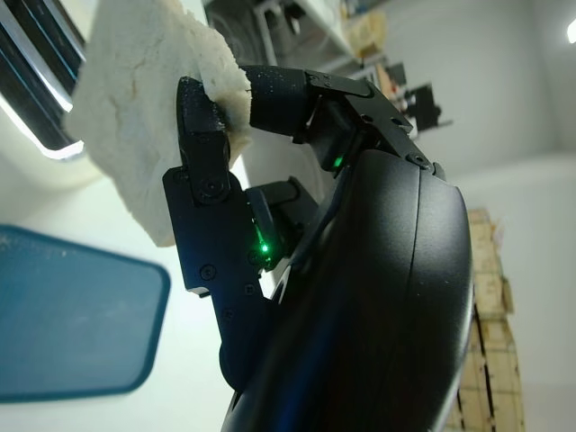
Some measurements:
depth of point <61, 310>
About 32.1 cm from the camera.
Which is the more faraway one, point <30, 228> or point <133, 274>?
Point <133, 274>, it's more distant.
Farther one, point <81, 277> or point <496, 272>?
I'd go with point <496, 272>.
